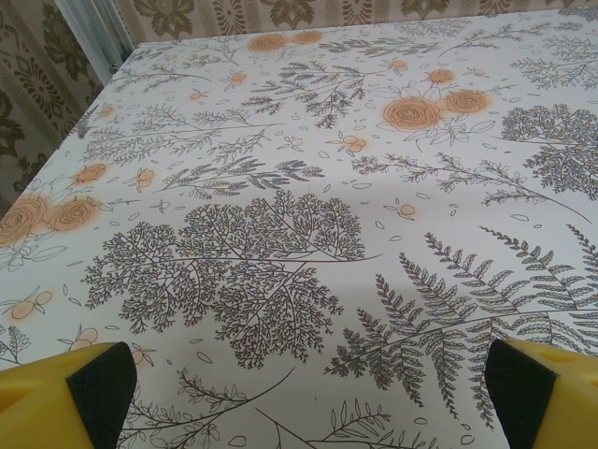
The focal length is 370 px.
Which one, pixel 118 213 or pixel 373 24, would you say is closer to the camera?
pixel 118 213

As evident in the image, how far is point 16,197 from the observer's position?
32.1cm

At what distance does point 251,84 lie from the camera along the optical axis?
1.034ft

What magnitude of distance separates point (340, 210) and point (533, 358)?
144mm

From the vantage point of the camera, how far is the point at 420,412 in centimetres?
14.2

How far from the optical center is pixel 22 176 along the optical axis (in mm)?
327

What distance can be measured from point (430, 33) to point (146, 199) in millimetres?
292

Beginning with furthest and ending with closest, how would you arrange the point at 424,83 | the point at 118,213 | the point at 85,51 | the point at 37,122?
the point at 85,51 > the point at 37,122 > the point at 424,83 > the point at 118,213

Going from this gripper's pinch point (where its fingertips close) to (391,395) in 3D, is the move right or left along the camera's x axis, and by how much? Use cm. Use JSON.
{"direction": "right", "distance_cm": 3.4}

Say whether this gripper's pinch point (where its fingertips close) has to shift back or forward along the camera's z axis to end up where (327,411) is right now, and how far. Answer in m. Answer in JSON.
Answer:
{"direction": "forward", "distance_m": 0.052}

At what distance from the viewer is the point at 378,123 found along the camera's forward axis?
26.0 cm

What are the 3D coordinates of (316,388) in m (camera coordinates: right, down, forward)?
(0.006, 0.068, 0.152)

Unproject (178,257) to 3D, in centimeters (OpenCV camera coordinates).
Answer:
(-6.9, 1.8, 20.4)

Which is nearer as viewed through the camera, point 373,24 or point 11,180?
point 11,180

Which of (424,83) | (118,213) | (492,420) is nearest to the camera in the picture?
(492,420)

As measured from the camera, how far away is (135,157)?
268 millimetres

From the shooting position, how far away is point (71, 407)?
71 millimetres

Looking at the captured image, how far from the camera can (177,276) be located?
0.196m

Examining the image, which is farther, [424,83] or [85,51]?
[85,51]

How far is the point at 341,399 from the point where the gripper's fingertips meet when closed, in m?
0.067

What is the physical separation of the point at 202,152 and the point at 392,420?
0.206 m

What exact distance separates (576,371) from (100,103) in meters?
0.373

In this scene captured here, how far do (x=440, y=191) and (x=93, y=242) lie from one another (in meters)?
0.209

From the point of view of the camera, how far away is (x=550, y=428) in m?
0.070

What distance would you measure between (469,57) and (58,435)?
0.350 m

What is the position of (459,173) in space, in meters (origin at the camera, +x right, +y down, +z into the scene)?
(0.095, -0.031, 0.220)

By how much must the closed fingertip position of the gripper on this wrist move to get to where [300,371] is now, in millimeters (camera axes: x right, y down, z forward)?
(-3, 29, 63)
